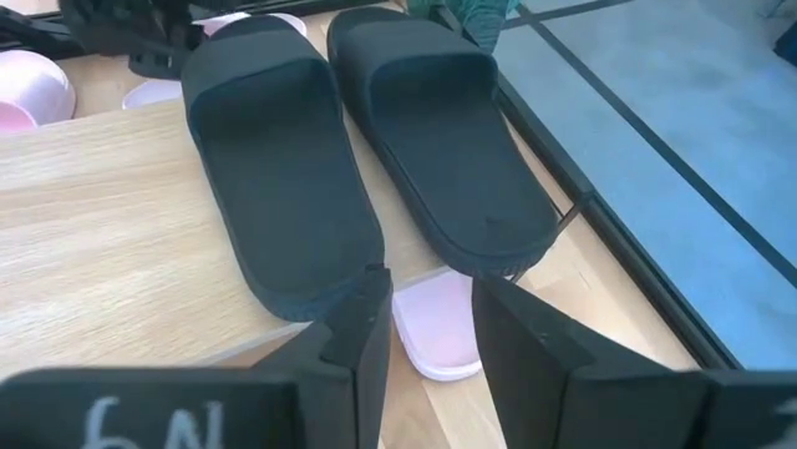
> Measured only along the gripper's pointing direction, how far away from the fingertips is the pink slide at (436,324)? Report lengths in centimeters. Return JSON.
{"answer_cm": 19.2}
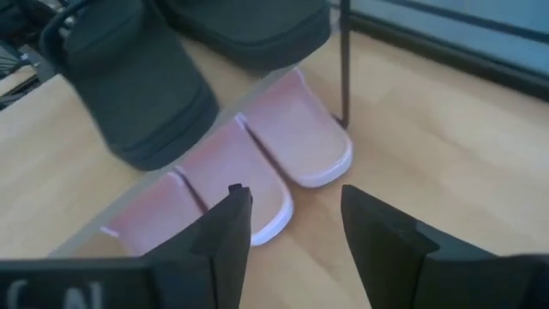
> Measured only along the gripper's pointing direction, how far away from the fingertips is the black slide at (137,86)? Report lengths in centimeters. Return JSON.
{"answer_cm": 8.5}
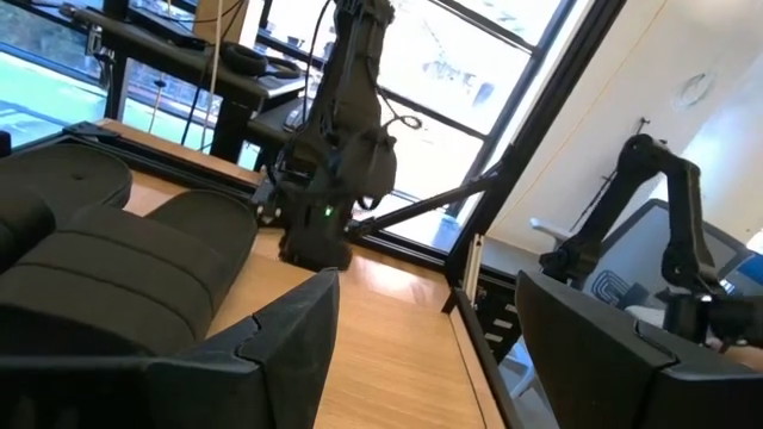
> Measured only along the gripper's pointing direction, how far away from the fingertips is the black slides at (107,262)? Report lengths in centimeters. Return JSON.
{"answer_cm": 7.9}
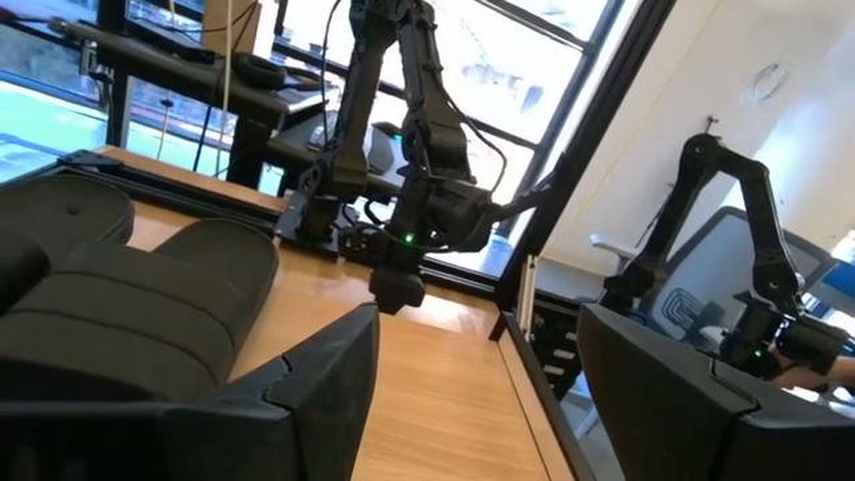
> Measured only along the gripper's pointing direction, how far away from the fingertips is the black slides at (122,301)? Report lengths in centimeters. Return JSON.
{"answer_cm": 8.1}
